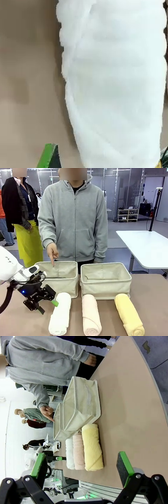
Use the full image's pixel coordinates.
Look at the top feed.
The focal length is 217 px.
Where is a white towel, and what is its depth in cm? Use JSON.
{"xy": [112, 56], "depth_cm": 14.2}
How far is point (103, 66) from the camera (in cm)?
14.5
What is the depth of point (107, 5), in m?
0.125
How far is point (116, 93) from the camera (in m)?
0.153
